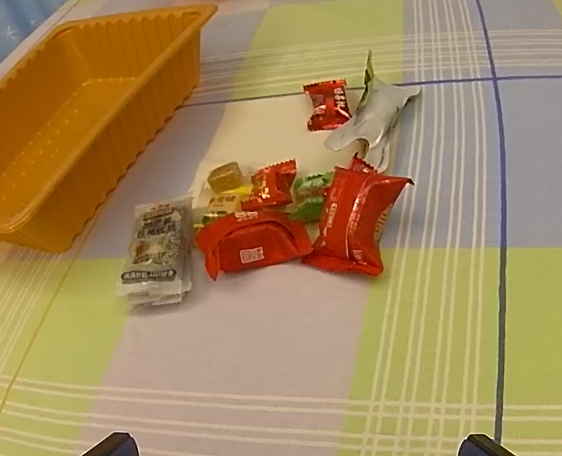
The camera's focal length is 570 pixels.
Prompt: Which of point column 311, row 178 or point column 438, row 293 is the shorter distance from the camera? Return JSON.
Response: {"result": "point column 438, row 293"}

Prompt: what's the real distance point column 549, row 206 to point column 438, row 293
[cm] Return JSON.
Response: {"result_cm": 9.3}

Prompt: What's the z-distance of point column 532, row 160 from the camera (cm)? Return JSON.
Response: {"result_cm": 35.1}

